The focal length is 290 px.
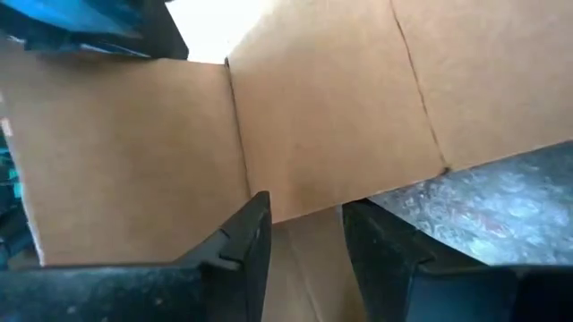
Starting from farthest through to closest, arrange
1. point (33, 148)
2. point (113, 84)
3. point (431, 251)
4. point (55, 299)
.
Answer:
point (113, 84), point (33, 148), point (431, 251), point (55, 299)

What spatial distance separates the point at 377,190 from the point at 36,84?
125 millimetres

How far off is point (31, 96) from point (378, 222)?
0.123 metres

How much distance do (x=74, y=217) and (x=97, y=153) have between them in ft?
0.082

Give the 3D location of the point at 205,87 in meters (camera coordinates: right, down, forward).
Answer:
(-0.042, -0.039, 0.151)

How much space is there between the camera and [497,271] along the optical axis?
0.038 metres

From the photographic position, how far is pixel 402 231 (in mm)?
74

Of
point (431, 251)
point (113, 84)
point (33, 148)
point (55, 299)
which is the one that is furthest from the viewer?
point (113, 84)

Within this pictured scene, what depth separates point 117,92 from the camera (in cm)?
11.9

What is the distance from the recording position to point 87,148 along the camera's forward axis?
4.26 inches

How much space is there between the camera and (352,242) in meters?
0.094

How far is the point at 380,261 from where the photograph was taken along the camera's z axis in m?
0.073

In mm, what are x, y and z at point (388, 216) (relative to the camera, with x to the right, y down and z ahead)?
(30, 16, 83)

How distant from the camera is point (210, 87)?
0.504 ft

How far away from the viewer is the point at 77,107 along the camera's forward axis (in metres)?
0.108

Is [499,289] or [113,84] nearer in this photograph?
[499,289]

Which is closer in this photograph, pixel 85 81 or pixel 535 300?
pixel 535 300

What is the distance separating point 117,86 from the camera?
4.70 inches

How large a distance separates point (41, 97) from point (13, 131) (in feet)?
0.048

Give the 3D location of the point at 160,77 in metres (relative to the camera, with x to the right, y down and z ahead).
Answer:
(-0.058, -0.039, 0.134)

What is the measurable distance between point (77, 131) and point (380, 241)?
0.112 meters

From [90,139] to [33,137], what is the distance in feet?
0.055

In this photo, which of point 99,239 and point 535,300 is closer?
point 535,300
